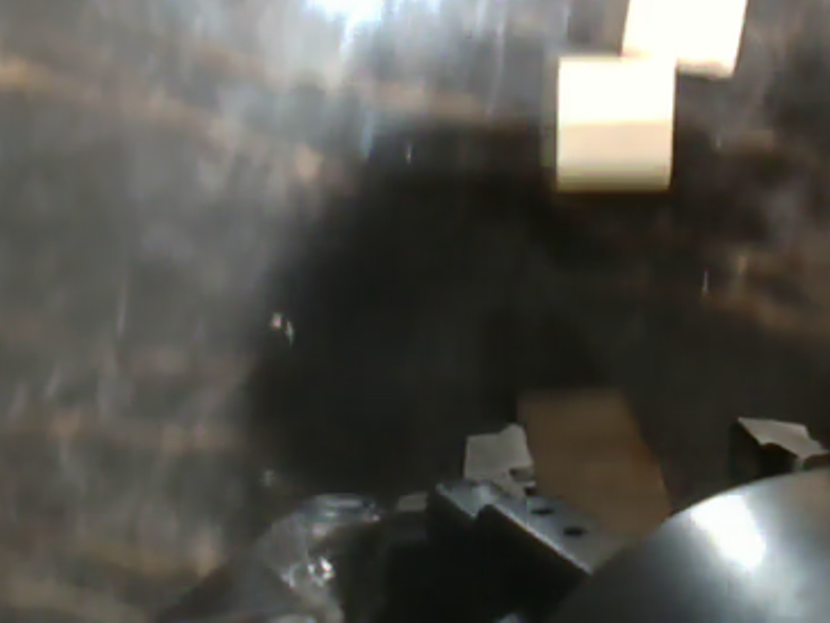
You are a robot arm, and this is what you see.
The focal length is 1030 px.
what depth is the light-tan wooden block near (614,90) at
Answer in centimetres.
26.1 cm
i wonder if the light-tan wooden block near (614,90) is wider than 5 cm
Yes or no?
no
